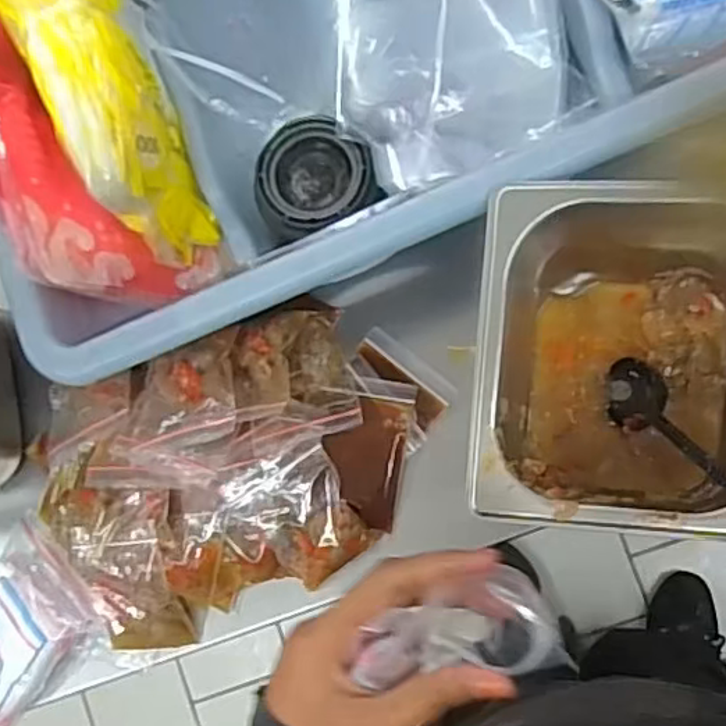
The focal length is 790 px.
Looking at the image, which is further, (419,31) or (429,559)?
(419,31)

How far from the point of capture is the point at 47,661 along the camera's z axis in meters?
0.523

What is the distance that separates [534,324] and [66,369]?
0.931 ft

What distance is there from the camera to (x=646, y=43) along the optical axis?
46.6 cm

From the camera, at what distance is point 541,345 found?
0.498m

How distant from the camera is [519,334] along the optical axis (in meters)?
0.502

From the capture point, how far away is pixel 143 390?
51.6 cm

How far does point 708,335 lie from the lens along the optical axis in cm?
46.9

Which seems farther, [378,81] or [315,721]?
[378,81]

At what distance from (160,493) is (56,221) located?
0.553 ft

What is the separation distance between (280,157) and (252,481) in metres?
0.192

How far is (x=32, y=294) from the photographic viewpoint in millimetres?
492

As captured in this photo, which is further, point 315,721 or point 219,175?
point 219,175

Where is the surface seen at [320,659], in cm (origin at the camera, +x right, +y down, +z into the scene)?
(-1.7, 12.3, 30.9)

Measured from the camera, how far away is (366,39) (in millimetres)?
488

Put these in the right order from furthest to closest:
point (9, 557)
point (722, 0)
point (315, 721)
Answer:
point (9, 557) > point (722, 0) > point (315, 721)

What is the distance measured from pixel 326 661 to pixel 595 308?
28.8 centimetres

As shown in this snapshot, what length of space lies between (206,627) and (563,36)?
427mm

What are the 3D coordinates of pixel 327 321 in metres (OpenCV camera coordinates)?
(-0.022, -0.022, 0.530)

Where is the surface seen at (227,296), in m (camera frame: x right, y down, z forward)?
(-0.076, -0.033, 0.469)

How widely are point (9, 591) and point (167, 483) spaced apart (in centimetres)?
14.8

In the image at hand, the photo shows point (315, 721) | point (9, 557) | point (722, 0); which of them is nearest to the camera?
point (315, 721)

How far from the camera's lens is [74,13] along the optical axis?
1.446ft
